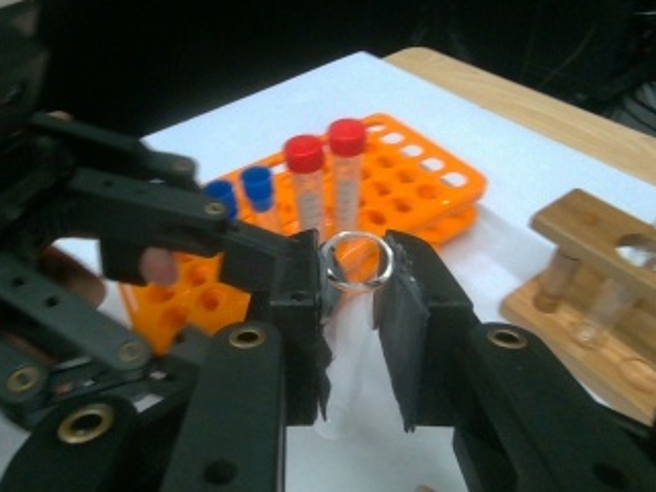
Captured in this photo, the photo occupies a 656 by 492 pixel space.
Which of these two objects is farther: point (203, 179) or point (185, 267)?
point (203, 179)

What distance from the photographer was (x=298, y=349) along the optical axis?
0.076 metres

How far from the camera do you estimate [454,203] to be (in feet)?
0.968

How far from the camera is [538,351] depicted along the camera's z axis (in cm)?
6.9

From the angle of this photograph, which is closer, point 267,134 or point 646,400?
point 646,400

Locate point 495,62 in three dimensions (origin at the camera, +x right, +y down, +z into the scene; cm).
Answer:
(55.1, -60.8, 149.6)

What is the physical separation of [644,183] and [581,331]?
0.614ft

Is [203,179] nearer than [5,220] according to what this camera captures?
No

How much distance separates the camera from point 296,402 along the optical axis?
8.2 cm

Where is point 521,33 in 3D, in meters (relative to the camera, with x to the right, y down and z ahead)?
(0.600, -0.660, 1.406)

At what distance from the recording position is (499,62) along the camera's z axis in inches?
58.65

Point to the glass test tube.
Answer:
[349,316]

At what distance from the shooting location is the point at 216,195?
0.678 feet

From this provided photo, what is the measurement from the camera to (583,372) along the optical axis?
0.248 m

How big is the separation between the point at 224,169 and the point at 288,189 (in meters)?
0.131

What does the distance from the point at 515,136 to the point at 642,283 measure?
260 millimetres

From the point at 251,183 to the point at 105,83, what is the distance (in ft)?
2.826

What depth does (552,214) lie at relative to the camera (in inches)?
8.83
